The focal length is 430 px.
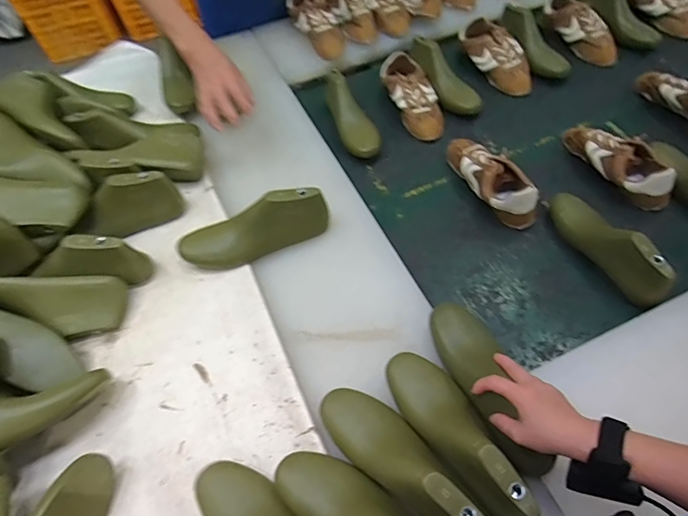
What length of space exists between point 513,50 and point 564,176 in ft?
1.16

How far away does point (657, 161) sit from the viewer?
2.594ft

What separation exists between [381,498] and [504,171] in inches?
23.31

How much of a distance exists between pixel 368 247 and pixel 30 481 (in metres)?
0.57

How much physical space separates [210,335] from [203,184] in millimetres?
318

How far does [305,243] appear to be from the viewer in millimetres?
755

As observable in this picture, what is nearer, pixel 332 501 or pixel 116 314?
pixel 332 501

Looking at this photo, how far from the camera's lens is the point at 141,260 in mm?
714

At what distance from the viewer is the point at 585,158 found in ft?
2.78

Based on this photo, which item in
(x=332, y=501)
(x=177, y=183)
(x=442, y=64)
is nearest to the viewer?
(x=332, y=501)

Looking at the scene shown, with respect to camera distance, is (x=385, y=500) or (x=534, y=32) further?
(x=534, y=32)

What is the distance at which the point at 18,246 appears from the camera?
692 mm

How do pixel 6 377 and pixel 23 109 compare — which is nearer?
pixel 6 377

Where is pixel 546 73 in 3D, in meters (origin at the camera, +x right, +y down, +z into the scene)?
(0.483, -0.430, 1.025)

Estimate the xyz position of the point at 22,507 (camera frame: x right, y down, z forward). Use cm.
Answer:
(-41.3, 32.5, 55.9)

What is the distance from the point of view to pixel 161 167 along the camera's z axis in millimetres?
821

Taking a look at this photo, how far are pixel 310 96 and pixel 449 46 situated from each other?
1.248ft

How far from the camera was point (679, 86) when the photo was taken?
2.988 feet

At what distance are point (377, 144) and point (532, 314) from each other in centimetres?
47.6

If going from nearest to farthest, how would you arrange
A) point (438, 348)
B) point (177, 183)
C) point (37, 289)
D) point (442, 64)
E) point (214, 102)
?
point (438, 348) → point (37, 289) → point (214, 102) → point (177, 183) → point (442, 64)

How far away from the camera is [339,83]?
0.95 m

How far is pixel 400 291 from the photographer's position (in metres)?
0.68

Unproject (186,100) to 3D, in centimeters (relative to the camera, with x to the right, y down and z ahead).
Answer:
(-32.8, -32.7, 97.4)
